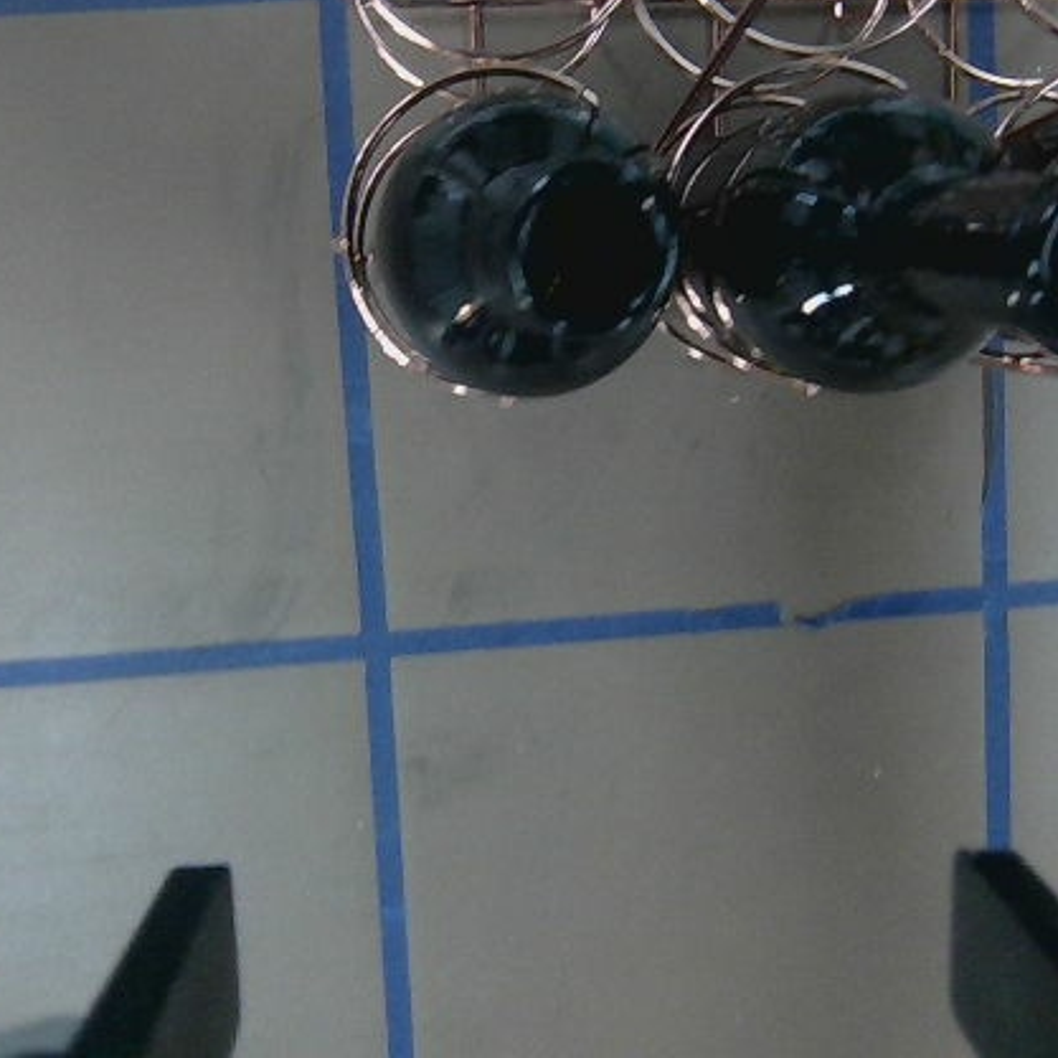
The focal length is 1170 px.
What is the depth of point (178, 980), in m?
0.12
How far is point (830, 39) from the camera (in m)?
0.42
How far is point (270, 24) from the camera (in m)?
0.41
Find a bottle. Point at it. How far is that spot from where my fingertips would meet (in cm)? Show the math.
Where the fingertips would meet: at (586, 882), depth ~ 16.0 cm
Bottle: at (523, 270), depth ~ 17.6 cm
Forward = object depth - fingertip depth = 17.6 - 16.0 = 1.6 cm
Right of the fingertips ~ -0.8 cm
Down from the fingertips ~ -8.6 cm
Straight-line distance = sqrt(forward**2 + right**2 + down**2) = sqrt(1.6**2 + (-0.8)**2 + (-8.6)**2) = 8.8 cm
